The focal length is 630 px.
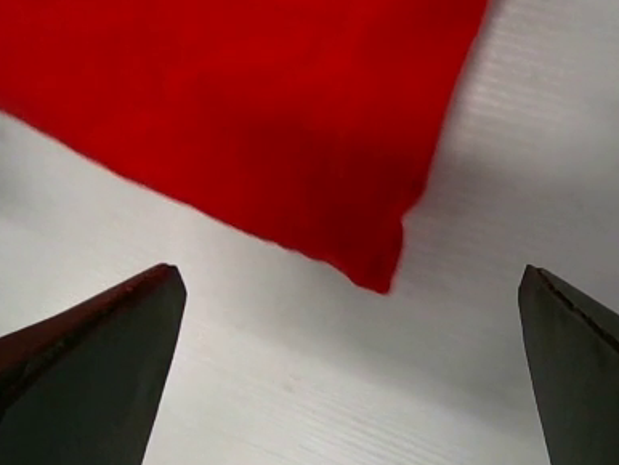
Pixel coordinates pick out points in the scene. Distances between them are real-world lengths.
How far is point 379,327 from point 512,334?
1.77 inches

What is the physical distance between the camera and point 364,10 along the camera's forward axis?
158mm

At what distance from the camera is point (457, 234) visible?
0.603 ft

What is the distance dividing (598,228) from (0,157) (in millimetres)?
216

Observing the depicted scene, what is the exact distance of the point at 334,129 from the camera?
0.570ft

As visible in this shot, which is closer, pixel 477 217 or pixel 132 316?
pixel 132 316

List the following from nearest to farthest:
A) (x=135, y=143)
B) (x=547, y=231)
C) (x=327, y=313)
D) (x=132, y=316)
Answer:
(x=132, y=316) < (x=547, y=231) < (x=135, y=143) < (x=327, y=313)

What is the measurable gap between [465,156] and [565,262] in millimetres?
42

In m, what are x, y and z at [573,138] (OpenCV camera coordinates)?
(0.069, -0.024, 0.156)

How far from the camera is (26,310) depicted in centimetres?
29.3

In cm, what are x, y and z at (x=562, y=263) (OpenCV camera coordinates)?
(7.3, 0.9, 17.4)

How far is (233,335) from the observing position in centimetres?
24.5

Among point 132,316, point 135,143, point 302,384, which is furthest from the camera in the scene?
point 302,384

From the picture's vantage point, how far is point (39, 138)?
0.238 meters

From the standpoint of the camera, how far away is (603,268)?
169mm

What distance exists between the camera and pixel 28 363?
0.092 meters

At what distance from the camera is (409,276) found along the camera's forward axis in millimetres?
198

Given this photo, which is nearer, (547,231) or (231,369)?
(547,231)

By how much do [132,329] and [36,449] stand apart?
3.5cm

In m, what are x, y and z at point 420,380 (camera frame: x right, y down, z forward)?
(0.039, 0.052, 0.217)

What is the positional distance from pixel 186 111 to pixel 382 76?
0.061 m

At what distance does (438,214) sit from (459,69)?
45 millimetres

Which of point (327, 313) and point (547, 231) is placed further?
point (327, 313)
